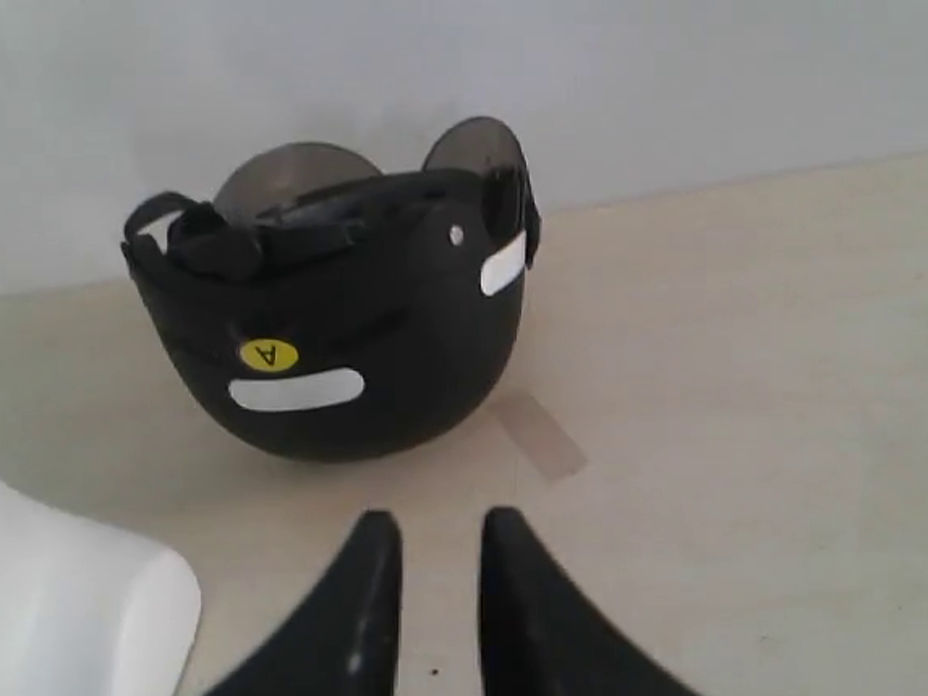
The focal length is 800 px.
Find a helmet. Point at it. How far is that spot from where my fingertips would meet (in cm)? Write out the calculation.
Where the fingertips would meet: at (441, 566), depth ≈ 12.0 cm
Helmet: at (342, 345), depth ≈ 36.1 cm
Ahead = object depth − fingertip depth = 36.1 − 12.0 = 24.1 cm
Right of the fingertips ≈ -4.6 cm
Down from the fingertips ≈ -3.6 cm
Total distance = √(ahead² + right² + down²) = √(24.1² + (-4.6)² + (-3.6)²) = 24.8 cm
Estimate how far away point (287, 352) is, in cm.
36.1
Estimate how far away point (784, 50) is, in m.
0.565
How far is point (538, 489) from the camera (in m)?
0.448
